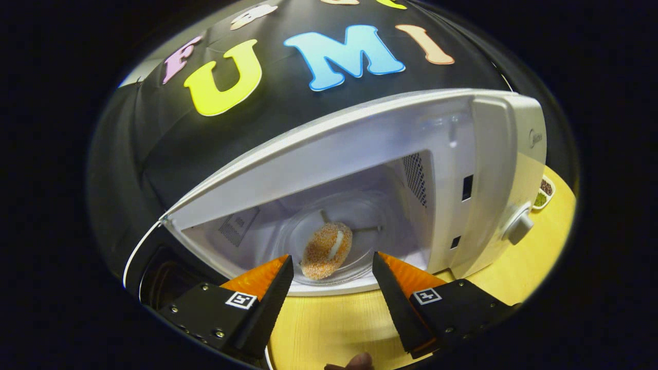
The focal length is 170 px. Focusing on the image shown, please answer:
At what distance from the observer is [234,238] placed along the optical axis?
9.37 inches

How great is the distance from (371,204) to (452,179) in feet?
0.71

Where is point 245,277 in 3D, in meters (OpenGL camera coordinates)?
(-0.063, -0.074, -0.093)

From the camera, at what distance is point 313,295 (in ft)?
0.66

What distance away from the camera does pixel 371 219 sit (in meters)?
0.27

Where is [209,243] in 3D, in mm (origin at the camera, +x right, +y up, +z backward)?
(-166, -85, -171)

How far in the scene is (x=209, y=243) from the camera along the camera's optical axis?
0.17 m

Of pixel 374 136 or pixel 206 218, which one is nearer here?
pixel 374 136

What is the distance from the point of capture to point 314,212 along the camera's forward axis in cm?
34.5

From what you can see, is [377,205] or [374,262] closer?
[374,262]

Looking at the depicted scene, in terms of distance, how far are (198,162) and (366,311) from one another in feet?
2.40

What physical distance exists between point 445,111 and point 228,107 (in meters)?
0.58

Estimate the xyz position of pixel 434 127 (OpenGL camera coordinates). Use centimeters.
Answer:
(5.8, 3.9, -7.2)

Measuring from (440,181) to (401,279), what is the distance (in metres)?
0.08

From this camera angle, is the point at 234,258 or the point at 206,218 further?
the point at 234,258

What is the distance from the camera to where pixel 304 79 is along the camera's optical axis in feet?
1.28

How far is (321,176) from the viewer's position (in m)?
0.09

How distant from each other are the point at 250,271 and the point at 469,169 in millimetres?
184

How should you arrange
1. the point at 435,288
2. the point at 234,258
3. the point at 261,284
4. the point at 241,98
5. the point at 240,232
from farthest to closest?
1. the point at 241,98
2. the point at 240,232
3. the point at 234,258
4. the point at 261,284
5. the point at 435,288

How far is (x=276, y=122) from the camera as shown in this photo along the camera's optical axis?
0.45 m

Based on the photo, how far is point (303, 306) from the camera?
20.1 cm

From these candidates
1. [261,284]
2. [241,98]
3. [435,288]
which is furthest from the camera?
[241,98]

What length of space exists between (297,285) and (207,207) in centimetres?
18.0
